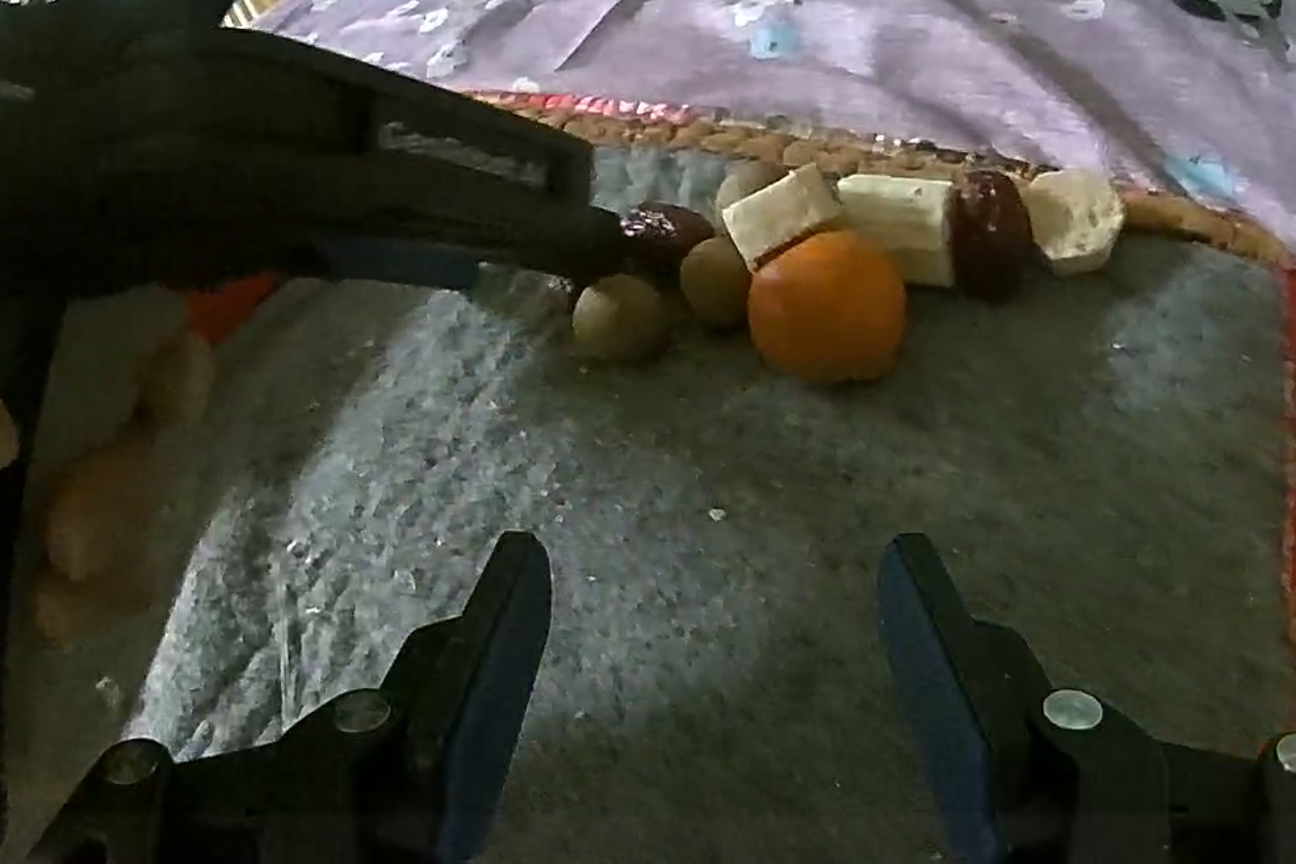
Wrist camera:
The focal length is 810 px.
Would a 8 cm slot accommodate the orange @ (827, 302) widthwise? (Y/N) Y
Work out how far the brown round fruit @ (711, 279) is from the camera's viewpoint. About 19.3 cm.
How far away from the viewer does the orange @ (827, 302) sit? Close to 16.5 cm.
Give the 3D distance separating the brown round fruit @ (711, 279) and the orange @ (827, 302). That's roughly 3.7 cm.
